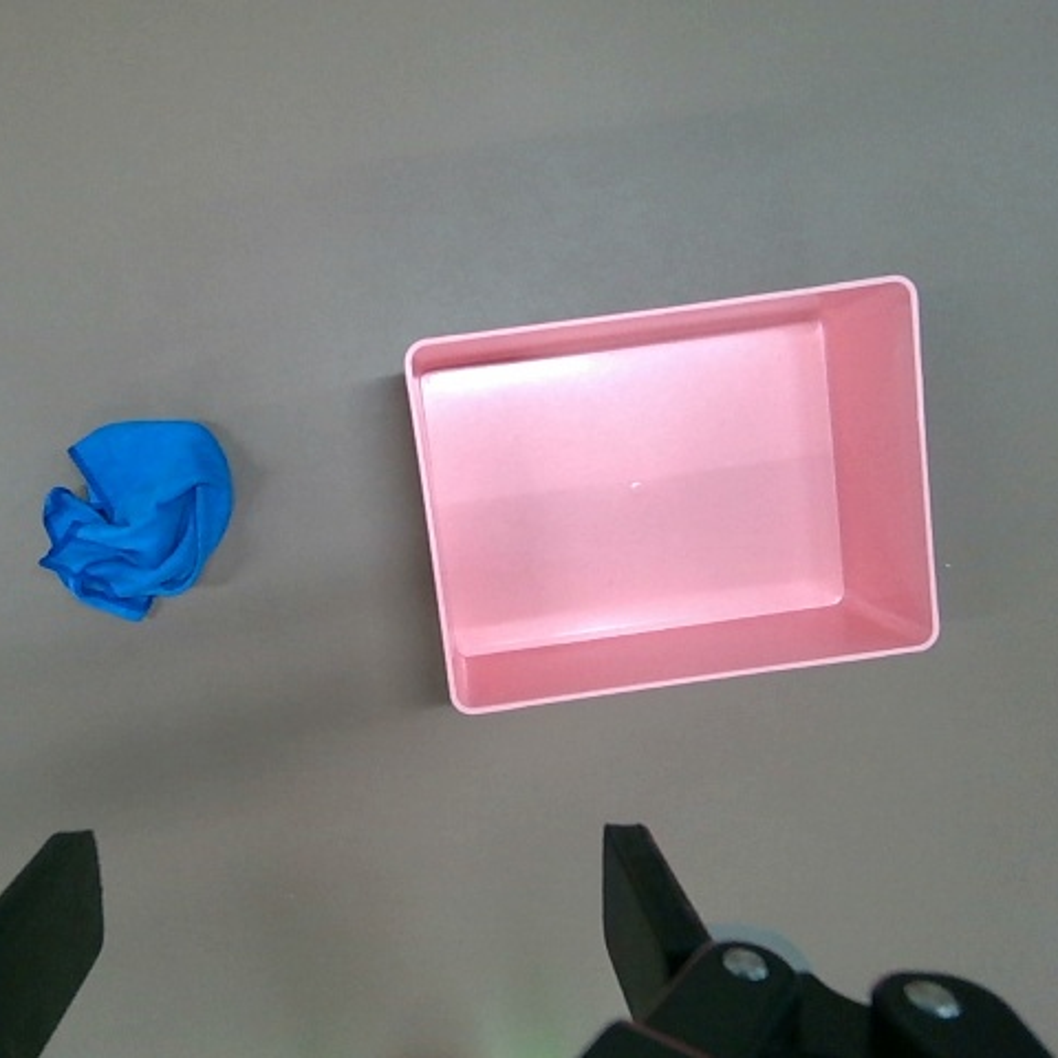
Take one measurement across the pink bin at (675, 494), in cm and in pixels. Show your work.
Actual size ≈ 32.9 cm
Edge pixels: (431, 528), (925, 462)
Size in the image = √((925 − 431)² + (528 − 462)²) = 498 px
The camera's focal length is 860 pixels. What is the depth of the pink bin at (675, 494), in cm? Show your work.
Depth = focal length × actual size ÷ size in the image = 860 × 32.9 ÷ 498 = 56.8 cm
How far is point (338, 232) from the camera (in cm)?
60.8
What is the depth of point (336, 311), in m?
0.61
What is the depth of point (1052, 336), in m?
0.62
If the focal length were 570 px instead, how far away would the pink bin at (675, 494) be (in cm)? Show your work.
Depth = focal length × actual size ÷ size in the image = 570 × 32.9 ÷ 498 = 37.7 cm
